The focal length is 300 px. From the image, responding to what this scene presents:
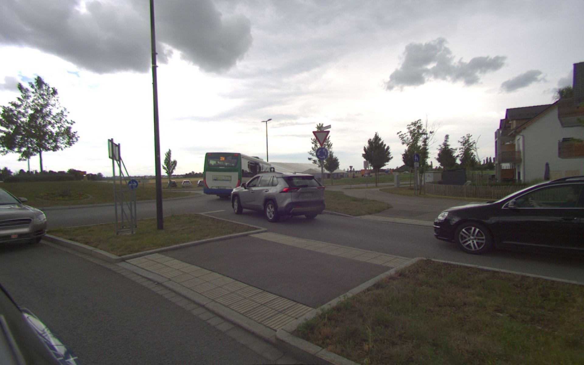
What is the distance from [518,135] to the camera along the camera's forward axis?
34.4 meters

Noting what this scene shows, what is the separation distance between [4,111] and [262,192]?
82.3ft

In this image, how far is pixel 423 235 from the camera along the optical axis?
7397 millimetres

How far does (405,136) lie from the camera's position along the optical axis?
104 feet

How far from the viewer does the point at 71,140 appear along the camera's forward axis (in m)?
23.2

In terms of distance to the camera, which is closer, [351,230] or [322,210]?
[351,230]

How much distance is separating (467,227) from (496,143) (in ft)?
141

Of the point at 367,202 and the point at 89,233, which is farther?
the point at 367,202

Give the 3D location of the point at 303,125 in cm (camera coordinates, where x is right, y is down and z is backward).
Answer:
(74, -255, -1415)

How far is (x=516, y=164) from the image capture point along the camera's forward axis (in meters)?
36.7

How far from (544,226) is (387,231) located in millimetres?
3638

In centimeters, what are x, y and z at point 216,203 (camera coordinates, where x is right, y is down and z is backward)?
(-399, 122, -1706)

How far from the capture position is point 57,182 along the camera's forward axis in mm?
22434

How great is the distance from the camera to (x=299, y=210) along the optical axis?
9.41 meters

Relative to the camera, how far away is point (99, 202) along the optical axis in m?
17.1

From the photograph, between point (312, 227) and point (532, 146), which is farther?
point (532, 146)

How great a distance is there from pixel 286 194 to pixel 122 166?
4852mm

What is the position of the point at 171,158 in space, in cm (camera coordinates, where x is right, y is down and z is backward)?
(-1705, -319, -4441)

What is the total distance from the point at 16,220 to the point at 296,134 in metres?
10.2

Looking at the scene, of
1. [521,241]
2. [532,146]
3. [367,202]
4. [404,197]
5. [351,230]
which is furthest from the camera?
[532,146]

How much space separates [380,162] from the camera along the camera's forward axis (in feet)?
127

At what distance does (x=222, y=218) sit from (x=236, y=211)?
130 cm

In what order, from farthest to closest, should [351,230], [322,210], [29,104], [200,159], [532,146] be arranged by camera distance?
[532,146]
[29,104]
[200,159]
[322,210]
[351,230]
